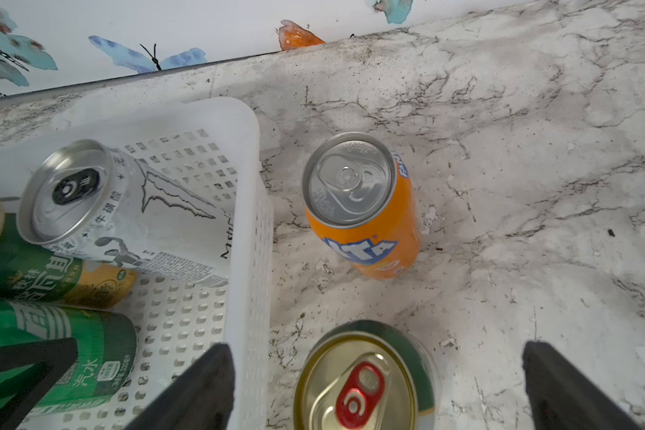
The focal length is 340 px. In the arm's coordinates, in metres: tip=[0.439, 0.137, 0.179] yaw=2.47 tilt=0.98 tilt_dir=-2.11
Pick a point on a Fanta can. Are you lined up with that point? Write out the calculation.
Fanta can: pixel (361, 209)
Spot straight below the gripper: (398, 368)
Offset right in the picture ~ -0.016 m
Offset up in the picture ~ 0.067 m
Picture right, in the arm's axes = (cos(yaw), sin(yaw)) = (cos(2.47), sin(2.47)) = (-0.783, 0.622)
Picture up, in the arm's axes = (-sin(yaw), cos(yaw)) = (-0.622, -0.783)
Move = offset right * picture right + offset up * picture up = -0.016 * (-0.783, 0.622) + 0.067 * (-0.622, -0.783) = (-0.029, -0.062) m
Target = tip + move = (0.439, 0.137) + (-0.029, -0.062) = (0.410, 0.075) m
Distance to move = sqrt((-0.029)**2 + (-0.062)**2) = 0.068 m
Lined up (within 0.02 m)? 0.068 >= 0.02, so no
